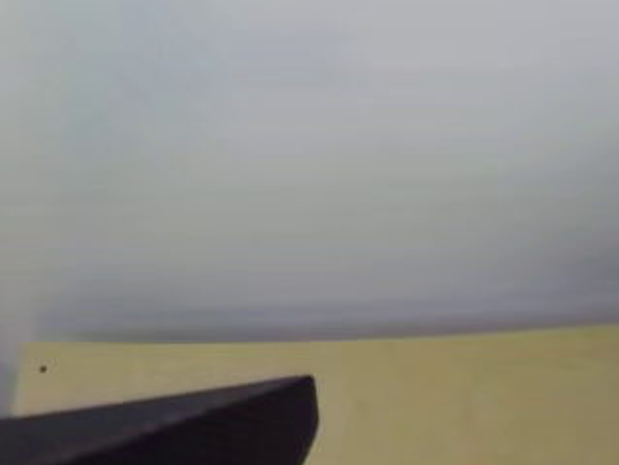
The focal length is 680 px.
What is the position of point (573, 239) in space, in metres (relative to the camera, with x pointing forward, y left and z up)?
(0.553, -0.228, -0.006)

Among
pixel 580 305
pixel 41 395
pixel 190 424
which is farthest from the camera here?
pixel 580 305

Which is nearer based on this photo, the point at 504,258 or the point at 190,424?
the point at 190,424

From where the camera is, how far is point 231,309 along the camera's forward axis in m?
0.621

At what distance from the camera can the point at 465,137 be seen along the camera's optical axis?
474mm

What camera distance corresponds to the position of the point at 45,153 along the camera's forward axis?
1.587ft

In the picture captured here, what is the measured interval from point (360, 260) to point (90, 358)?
0.256 m

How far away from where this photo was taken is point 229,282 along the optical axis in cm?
59.4

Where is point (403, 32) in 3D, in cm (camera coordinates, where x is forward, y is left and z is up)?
(41.0, -5.5, 12.6)

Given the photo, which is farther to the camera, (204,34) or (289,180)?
(289,180)

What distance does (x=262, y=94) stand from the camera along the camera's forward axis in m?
0.448

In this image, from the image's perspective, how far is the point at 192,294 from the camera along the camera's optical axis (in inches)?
23.74

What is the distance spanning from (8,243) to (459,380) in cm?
40.6

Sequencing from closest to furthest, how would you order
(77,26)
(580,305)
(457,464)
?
(77,26), (457,464), (580,305)

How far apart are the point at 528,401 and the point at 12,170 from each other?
17.78 inches

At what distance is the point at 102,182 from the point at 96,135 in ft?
0.149

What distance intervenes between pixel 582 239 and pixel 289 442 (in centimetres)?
51.3

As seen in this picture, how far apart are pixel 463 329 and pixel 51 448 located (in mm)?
619

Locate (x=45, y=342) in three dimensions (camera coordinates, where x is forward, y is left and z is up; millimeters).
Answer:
(581, 247, -97)

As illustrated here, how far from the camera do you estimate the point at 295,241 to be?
554 mm

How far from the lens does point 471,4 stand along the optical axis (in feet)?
1.291

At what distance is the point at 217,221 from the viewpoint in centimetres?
53.8

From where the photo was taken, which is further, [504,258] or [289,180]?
[504,258]
